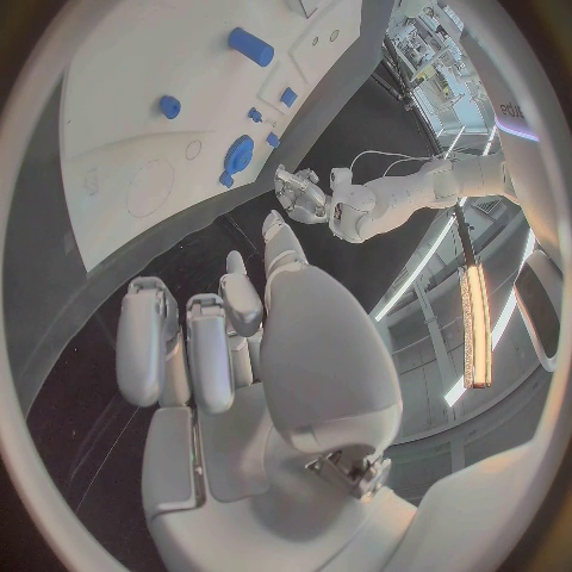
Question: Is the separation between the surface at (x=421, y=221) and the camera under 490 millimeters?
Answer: no

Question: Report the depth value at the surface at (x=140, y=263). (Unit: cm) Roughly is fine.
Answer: Its depth is about 19 centimeters.

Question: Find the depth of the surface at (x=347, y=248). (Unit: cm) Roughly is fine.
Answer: 110 centimeters or so.

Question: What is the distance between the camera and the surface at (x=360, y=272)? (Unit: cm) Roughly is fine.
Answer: 115 centimeters from the camera.

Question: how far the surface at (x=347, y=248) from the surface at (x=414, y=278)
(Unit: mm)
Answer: 1712 millimeters or so.

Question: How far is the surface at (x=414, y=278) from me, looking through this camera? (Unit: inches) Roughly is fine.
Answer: Its depth is about 75 inches.

